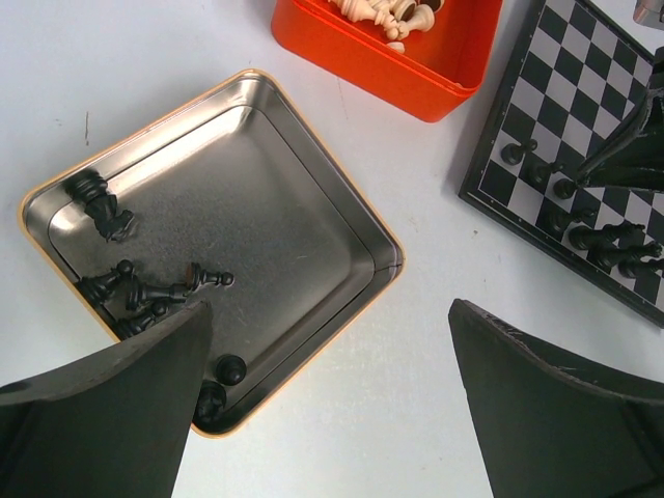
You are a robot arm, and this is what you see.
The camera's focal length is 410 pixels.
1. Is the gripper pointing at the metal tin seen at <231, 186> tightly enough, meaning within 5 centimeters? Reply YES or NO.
NO
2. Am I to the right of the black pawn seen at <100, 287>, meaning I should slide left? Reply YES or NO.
YES
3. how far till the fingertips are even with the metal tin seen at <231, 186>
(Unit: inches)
approx. 6.2 inches
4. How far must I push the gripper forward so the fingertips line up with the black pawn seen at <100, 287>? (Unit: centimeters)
approx. 6.3 centimeters
